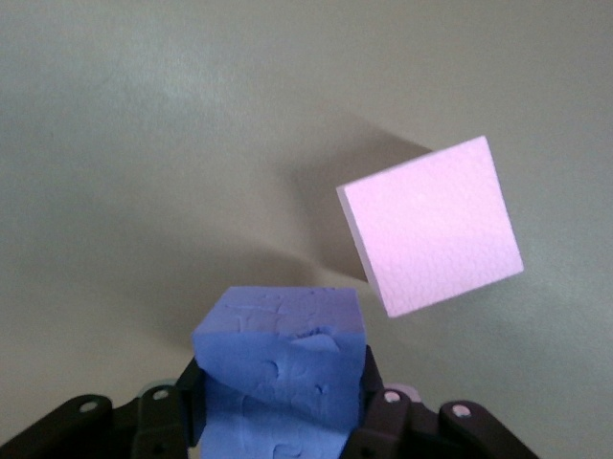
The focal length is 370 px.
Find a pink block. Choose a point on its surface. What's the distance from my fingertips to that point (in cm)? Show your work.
Where the fingertips would meet: at (286, 373), depth ≈ 16.4 cm
Pink block: at (428, 217), depth ≈ 15.1 cm
Forward = object depth − fingertip depth = 15.1 − 16.4 = -1.3 cm
Right of the fingertips ≈ 5.9 cm
Down from the fingertips ≈ -6.9 cm
Distance = √(forward² + right² + down²) = √((-1.3)² + 5.9² + (-6.9)²) = 9.2 cm
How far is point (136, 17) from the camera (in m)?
0.20
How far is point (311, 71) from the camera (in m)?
0.20
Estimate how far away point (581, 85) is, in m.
0.20
